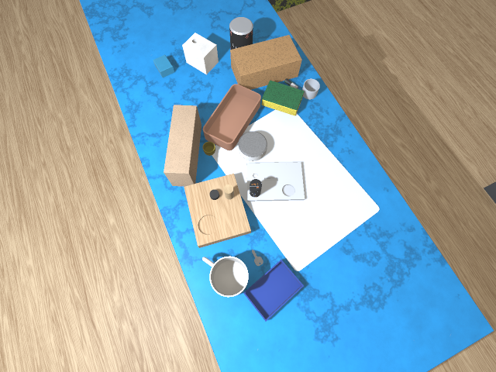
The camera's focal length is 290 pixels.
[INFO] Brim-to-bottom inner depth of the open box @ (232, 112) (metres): 0.038
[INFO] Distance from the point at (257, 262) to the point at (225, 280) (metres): 0.094
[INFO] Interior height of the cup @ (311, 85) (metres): 0.035
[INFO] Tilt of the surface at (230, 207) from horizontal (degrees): 0
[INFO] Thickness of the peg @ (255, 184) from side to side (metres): 0.032
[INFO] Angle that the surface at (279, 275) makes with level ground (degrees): 0
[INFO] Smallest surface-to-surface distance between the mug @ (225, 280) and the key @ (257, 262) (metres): 0.028
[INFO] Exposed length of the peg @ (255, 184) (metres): 0.058
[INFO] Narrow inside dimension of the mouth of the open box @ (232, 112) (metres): 0.094
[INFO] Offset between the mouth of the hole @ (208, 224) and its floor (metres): 0.004
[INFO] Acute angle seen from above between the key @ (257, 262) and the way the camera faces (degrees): 30
